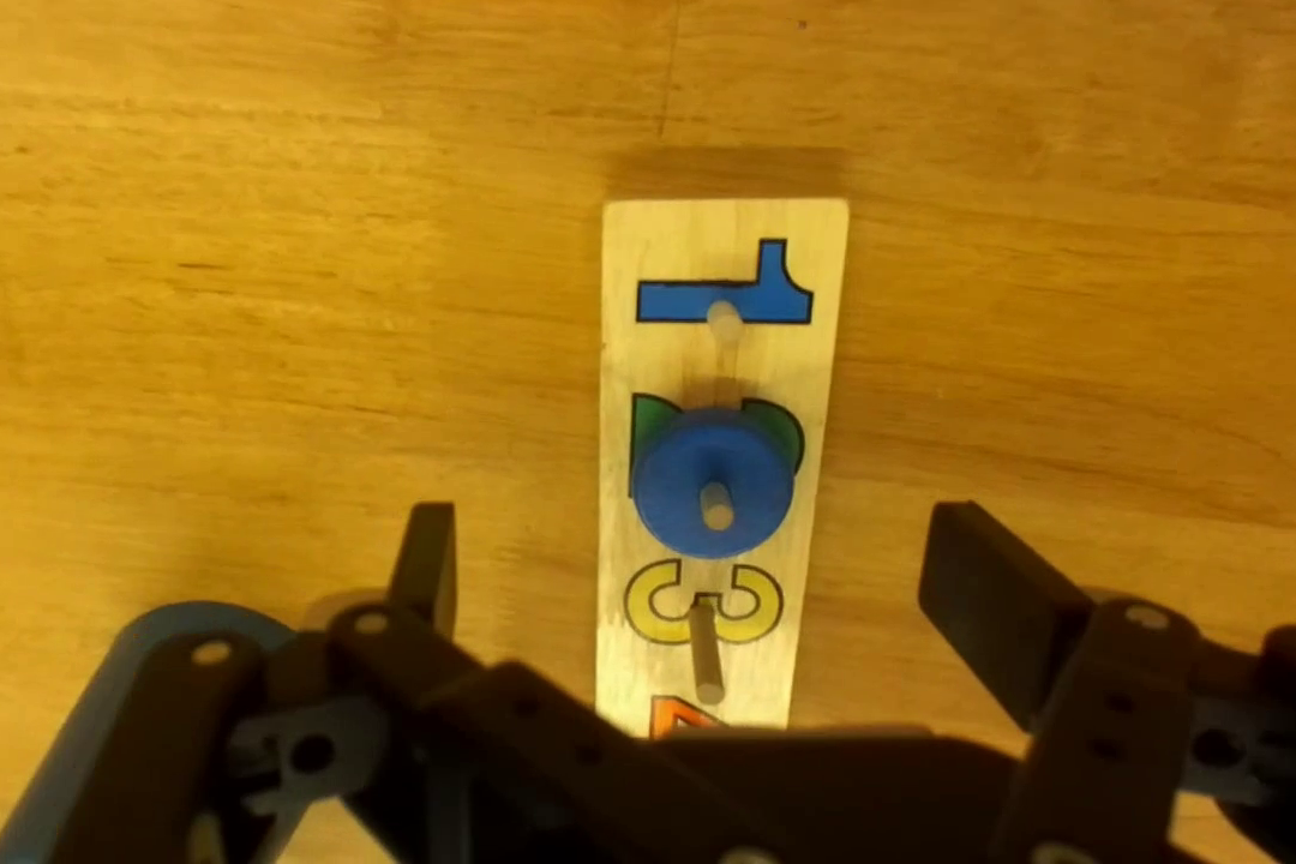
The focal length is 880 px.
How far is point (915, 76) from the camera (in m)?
0.187
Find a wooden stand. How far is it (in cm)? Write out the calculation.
Location: (694, 256)
Edge pixels: (600, 465), (819, 468)
Size in the image = sqrt((819 - 600)^2 + (468 - 465)^2) = 219 px
Real size: about 5.2 cm
Distance from the camera = focal length * real size / size in the image = 880 * 5.2 / 219 = 20.9 cm
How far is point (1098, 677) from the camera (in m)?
0.097
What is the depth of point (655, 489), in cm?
20.1
